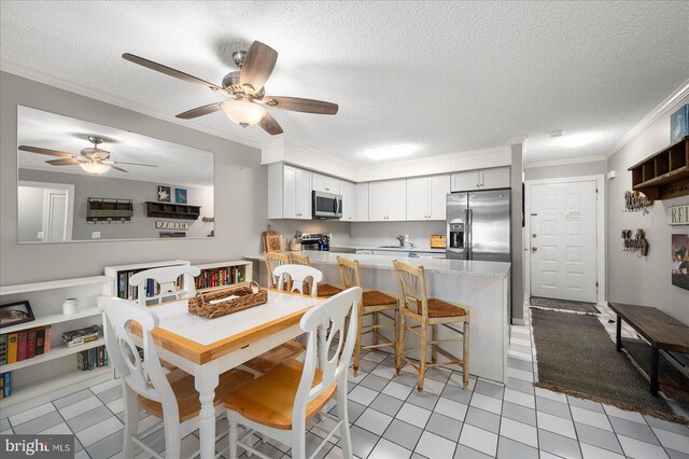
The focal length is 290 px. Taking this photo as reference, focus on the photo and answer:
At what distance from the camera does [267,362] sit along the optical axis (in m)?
1.67

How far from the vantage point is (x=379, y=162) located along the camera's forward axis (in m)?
4.89

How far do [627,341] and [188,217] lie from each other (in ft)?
15.3

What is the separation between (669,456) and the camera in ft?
5.11

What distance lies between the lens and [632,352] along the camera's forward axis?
2.56 meters

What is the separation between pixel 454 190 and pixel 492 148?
0.77 meters

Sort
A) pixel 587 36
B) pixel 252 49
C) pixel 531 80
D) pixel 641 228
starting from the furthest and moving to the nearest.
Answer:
pixel 641 228 → pixel 531 80 → pixel 587 36 → pixel 252 49

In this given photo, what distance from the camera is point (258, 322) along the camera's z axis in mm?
1449

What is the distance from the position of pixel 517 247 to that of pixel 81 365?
15.4 feet

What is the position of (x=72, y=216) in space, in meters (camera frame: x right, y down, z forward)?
(-2.28, -0.11, 2.41)

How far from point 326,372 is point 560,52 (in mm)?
2407

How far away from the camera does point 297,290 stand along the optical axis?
2.41m

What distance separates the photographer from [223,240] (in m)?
3.55

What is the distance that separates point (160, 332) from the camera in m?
1.33

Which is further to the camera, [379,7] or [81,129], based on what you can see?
[81,129]

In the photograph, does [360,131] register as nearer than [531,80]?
No

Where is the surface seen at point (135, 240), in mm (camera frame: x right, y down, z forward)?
(-2030, 110, 2787)

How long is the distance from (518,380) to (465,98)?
2.42m

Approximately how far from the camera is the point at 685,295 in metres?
2.39

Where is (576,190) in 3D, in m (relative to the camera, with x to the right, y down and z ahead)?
(3.81, -0.64, 4.72)

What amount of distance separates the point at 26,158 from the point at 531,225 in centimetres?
637

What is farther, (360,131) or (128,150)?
(360,131)

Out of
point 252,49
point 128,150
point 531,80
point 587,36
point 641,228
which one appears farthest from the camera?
point 641,228
